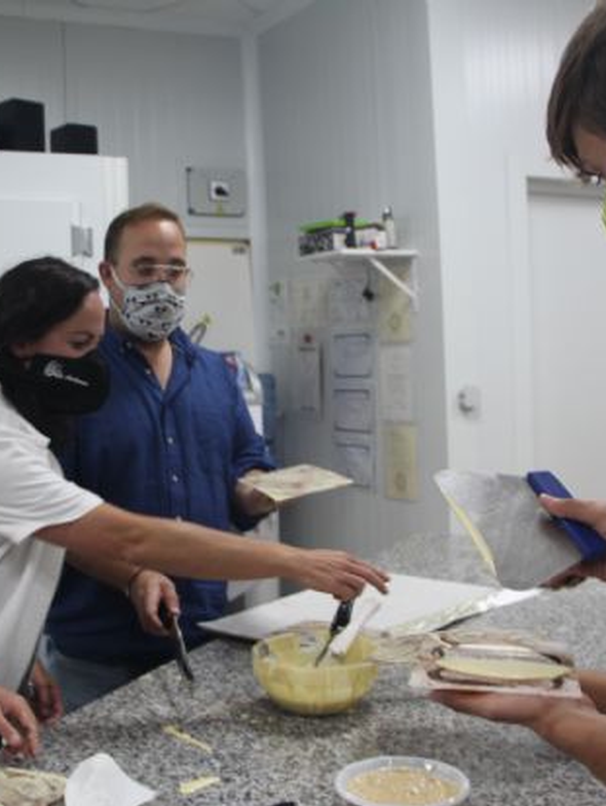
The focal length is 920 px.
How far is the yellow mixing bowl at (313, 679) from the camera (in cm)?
137.0
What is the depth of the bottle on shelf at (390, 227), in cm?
342.0
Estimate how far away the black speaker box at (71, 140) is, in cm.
316.6
